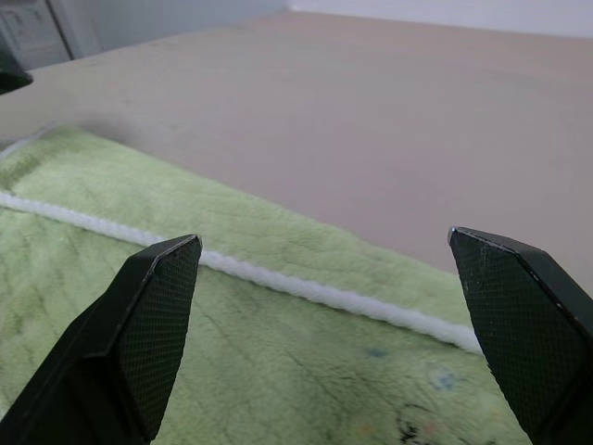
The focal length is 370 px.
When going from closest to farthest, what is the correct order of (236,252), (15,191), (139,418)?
(139,418) < (236,252) < (15,191)

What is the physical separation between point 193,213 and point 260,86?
258 mm

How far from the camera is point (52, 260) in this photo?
0.700 feet

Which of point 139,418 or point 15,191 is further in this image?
point 15,191

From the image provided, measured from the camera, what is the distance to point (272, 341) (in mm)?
159

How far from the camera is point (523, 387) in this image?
0.070 meters

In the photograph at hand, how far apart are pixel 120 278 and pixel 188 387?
0.314ft

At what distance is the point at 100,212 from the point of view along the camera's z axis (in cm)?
24.1

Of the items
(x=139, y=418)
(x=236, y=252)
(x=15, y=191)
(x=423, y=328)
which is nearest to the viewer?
(x=139, y=418)

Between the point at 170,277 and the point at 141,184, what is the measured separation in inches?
8.22

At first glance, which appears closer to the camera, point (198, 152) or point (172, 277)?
point (172, 277)

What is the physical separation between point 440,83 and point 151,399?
0.420 m

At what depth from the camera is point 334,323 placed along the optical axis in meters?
0.165

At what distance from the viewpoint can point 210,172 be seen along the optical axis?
289 millimetres

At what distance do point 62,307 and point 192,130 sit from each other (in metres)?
0.216

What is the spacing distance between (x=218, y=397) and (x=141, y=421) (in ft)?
0.279

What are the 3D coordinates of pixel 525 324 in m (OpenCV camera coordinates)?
(0.045, 0.020, 0.070)

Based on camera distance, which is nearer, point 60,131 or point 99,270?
point 99,270

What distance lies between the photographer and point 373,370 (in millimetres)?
143

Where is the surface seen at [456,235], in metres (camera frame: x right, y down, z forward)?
(0.044, 0.004, 0.099)

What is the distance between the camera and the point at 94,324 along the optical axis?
0.060m

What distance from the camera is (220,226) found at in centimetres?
22.1

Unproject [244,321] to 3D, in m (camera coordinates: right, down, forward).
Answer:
(-0.022, 0.046, 0.169)
